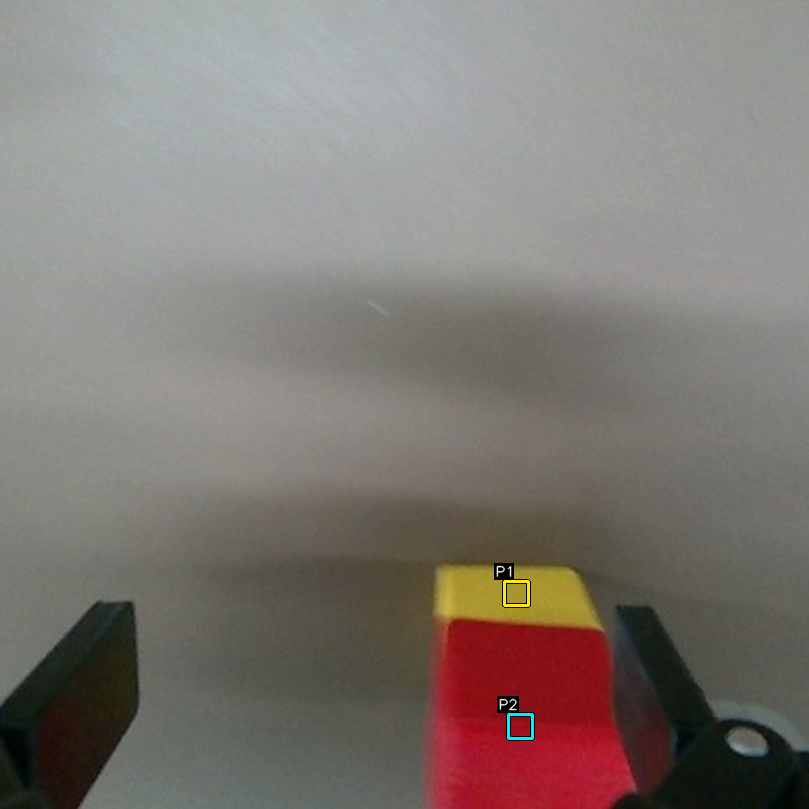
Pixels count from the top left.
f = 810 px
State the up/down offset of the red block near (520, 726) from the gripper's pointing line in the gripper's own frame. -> 48 mm down
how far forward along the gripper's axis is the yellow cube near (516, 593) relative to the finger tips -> around 103 mm
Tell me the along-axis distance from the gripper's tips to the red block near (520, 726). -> around 41 mm
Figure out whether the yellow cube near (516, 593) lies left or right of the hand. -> right
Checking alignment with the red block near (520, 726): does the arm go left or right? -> right
